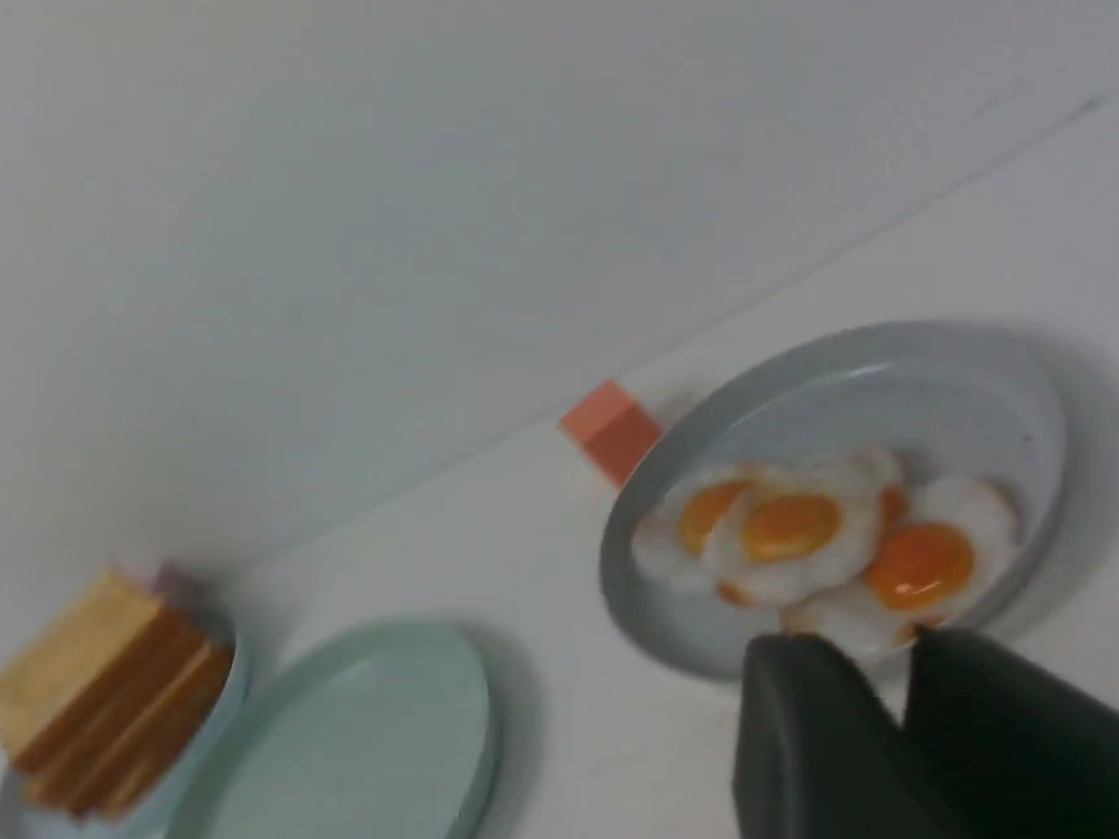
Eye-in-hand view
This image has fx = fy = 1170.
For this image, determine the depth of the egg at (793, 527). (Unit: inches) Roughly 17.6 in from the viewpoint.
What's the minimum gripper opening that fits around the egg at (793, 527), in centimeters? 7.9 cm or so.
